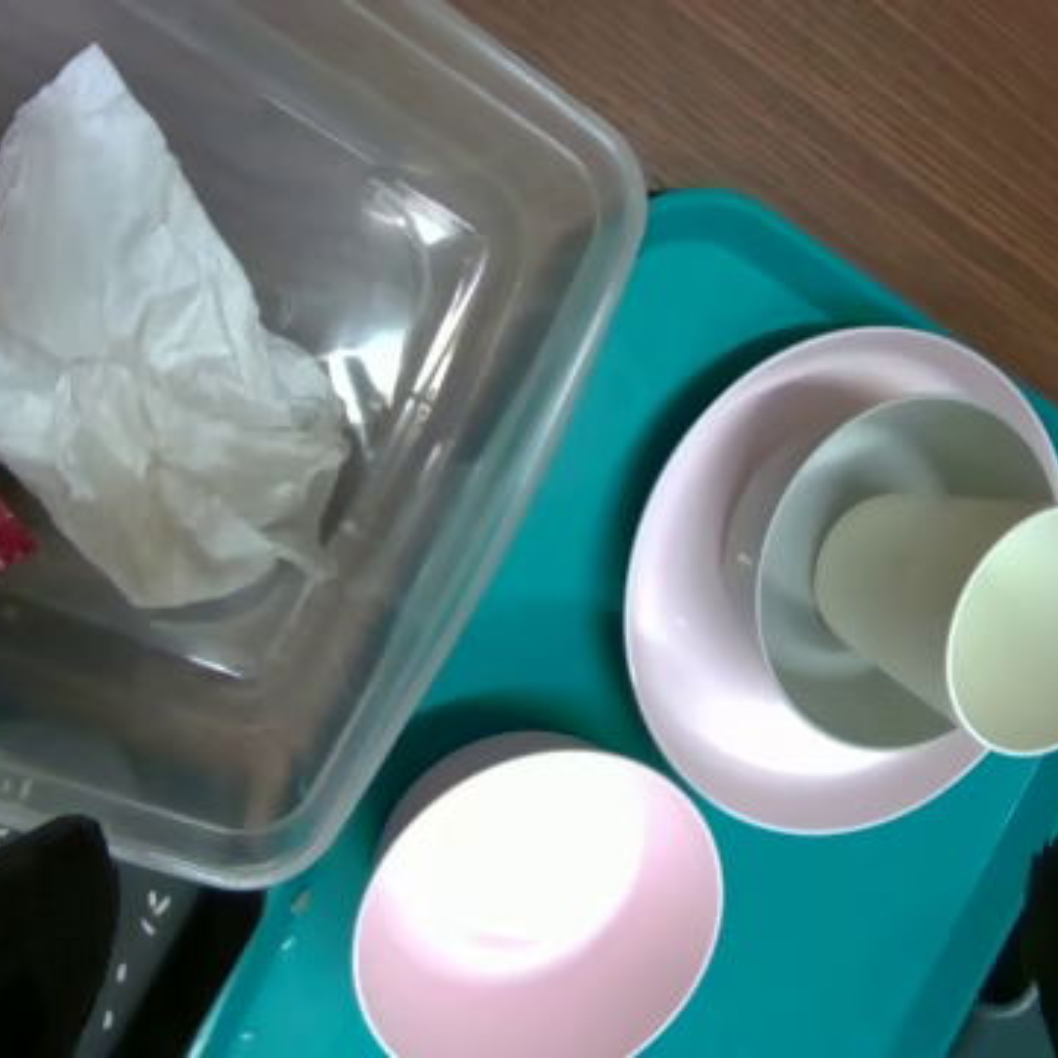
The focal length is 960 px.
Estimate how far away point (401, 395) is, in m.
0.301
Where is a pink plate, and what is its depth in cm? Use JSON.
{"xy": [797, 783], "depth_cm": 36.4}
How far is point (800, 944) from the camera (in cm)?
39.3
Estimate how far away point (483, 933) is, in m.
0.336
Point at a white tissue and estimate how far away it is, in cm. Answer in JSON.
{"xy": [92, 357], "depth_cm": 24.1}
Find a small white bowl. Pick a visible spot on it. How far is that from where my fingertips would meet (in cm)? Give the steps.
Where the fingertips would meet: pixel (567, 870), depth ≈ 9.5 cm
Small white bowl: pixel (545, 894), depth ≈ 33.9 cm
Forward = object depth − fingertip depth = 33.9 − 9.5 = 24.4 cm
Right of the fingertips ≈ -1.0 cm
Down from the fingertips ≈ 9.5 cm
Distance = √(forward² + right² + down²) = √(24.4² + (-1.0)² + 9.5²) = 26.2 cm
